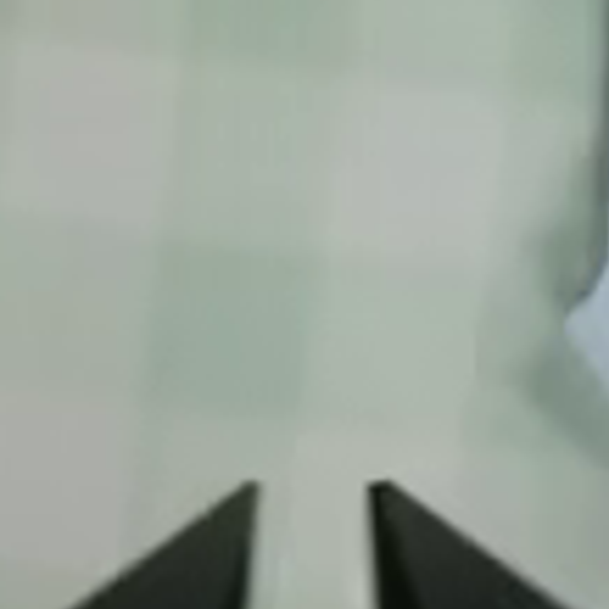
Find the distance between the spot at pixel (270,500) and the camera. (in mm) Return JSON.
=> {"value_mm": 315}
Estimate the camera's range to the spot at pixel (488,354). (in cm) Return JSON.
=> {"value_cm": 31.5}
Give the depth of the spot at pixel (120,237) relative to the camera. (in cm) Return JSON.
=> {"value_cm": 31.4}
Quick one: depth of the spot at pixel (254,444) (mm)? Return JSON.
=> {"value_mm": 316}
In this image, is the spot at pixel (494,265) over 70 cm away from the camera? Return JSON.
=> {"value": false}
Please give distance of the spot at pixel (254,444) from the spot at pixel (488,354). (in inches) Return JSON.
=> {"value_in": 2.4}
